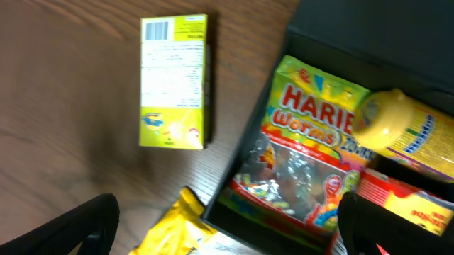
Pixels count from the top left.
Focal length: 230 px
[request] What's the distance to the box located at (174,35) from the camera position? Give it in mm. No need to be exact. Spell it out.
[reply] Two hundred forty-seven millimetres.
[request] Next: overall length of the box located at (174,35). Give it in mm. No need to be exact. Spell it out.
[reply] One hundred forty-three millimetres.
[request] Which one is farther, camera-wise: the bottle located at (402,129) or the yellow snack packet located at (175,237)?
[reply] The yellow snack packet.
